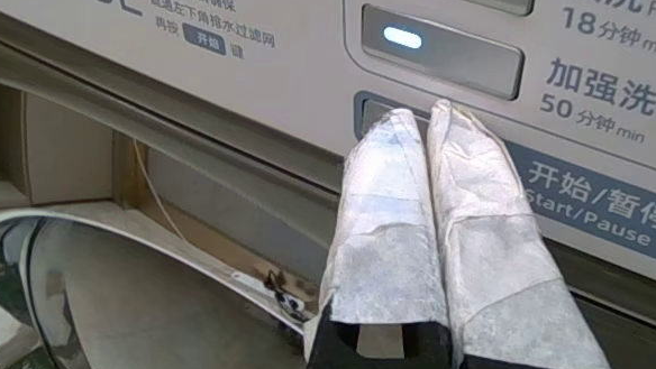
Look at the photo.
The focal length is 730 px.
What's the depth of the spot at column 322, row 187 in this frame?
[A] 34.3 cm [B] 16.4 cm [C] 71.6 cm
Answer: B
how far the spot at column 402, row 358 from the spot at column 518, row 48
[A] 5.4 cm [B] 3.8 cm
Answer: A
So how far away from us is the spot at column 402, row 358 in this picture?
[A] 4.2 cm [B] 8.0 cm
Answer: B
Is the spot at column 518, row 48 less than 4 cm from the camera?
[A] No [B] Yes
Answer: A
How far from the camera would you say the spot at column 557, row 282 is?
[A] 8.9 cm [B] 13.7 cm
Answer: A
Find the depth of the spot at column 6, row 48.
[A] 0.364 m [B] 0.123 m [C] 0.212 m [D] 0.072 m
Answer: C
